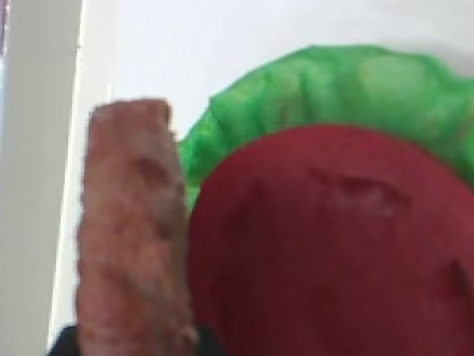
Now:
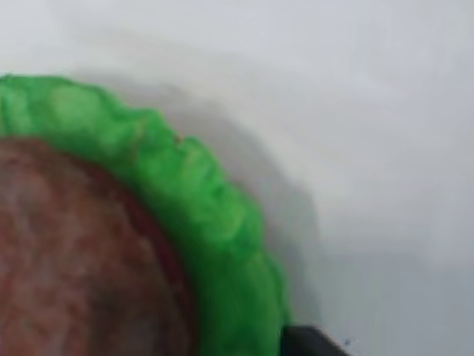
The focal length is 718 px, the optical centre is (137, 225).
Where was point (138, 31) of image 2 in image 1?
out of view
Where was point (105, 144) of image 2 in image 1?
[429, 119]
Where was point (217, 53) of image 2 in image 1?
out of view
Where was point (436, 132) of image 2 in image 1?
out of view
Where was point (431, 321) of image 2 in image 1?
out of view
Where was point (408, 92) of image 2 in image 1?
out of view
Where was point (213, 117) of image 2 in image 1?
out of view
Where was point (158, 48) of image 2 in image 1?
out of view
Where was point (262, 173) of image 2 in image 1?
out of view
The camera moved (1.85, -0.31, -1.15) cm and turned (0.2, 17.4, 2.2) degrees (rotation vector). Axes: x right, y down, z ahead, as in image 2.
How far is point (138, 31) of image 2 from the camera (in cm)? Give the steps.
Match in image 1: out of view, so can't triangulate
Estimated depth ≈ 17.9 cm
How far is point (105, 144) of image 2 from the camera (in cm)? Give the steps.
Match in image 1: (429, 119)
Lens distortion: small
Corrected for the turn = (429, 119) rotated by (-0.2, -17.4, -2.2) degrees = (193, 123)
Disparity in x = 193 - 105 = 88 px
Pixels from centre = 193 - 137 = 56 px
Depth = (focal length · move right - pixels from centre · move ahead) / disparity = (718 · 1.85 - 56 · (-1.15)) / 88 = (1328.3 - (-64.4)) / 88 = 1392.7 / 88 = 15.8 cm
